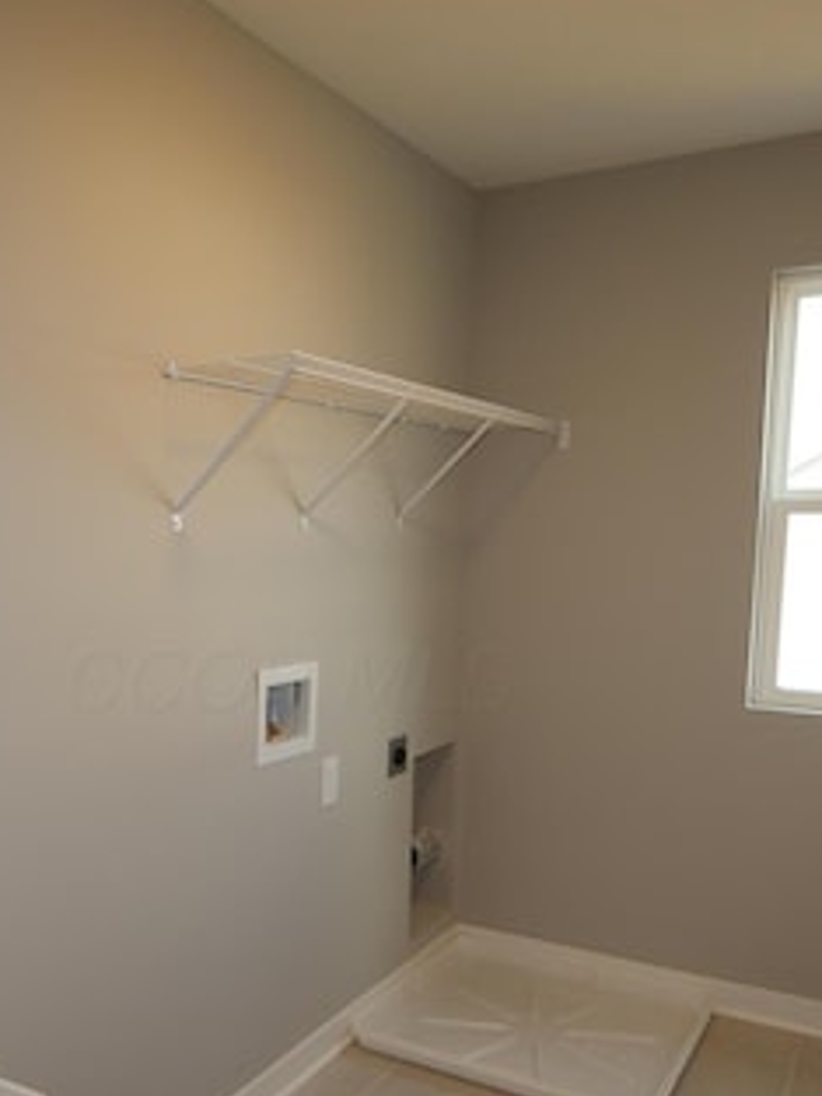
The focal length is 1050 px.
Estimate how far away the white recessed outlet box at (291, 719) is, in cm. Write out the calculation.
Opposite edges: (287, 664), (287, 758)
True size ≈ 23.6 cm
Size in pixels = 758 - 664 = 94 px
Depth = focal length * true size / size in pixels = 1050 * 23.6 / 94 = 263.6 cm
